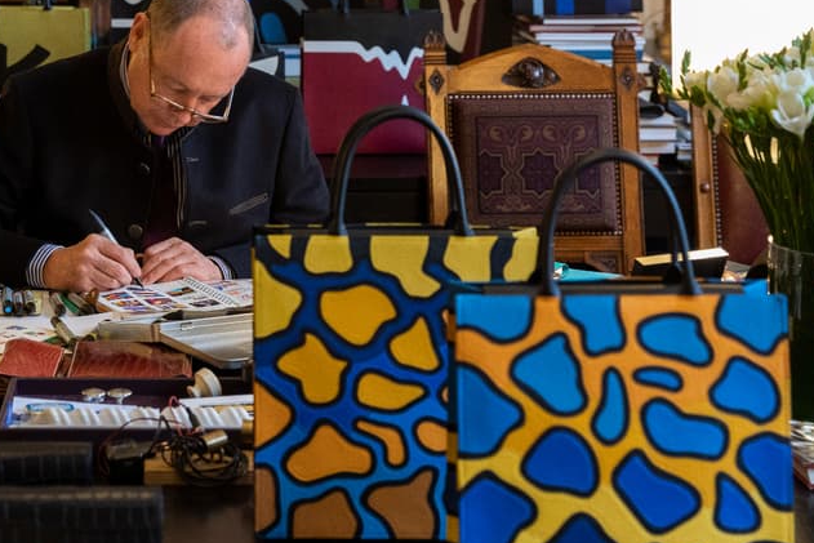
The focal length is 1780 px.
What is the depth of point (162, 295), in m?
2.297
